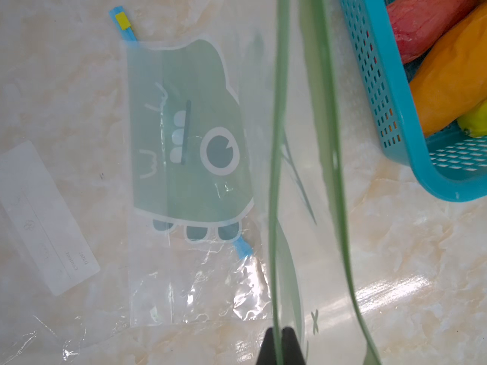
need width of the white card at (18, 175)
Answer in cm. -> 5 cm
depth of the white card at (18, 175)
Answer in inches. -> 10 in
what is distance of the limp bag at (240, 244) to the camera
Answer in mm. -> 258 mm
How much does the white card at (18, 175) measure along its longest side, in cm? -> 14 cm
